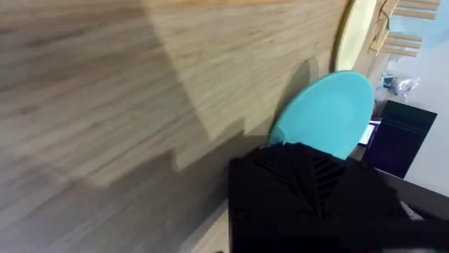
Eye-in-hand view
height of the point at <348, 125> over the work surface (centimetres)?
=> 4.5
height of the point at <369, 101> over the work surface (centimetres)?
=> 5.2
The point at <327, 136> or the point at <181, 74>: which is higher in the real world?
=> point at <327, 136>
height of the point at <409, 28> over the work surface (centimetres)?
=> 4.5
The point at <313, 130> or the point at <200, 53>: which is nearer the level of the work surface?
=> point at <200, 53>
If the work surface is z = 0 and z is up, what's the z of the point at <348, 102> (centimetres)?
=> 4.1
